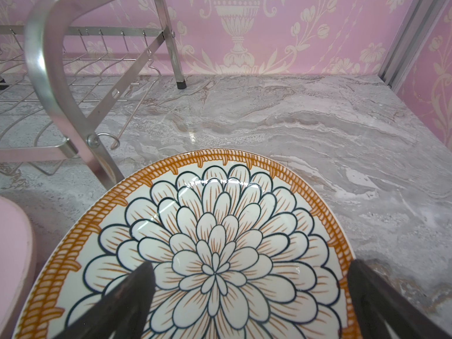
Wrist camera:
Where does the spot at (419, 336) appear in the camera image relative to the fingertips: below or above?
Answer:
Below.
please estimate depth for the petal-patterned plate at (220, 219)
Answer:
19.3cm.
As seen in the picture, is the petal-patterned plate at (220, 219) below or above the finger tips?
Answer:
Above.
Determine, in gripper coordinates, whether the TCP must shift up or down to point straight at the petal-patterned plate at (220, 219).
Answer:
Down.
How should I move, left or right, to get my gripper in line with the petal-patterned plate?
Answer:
Left.
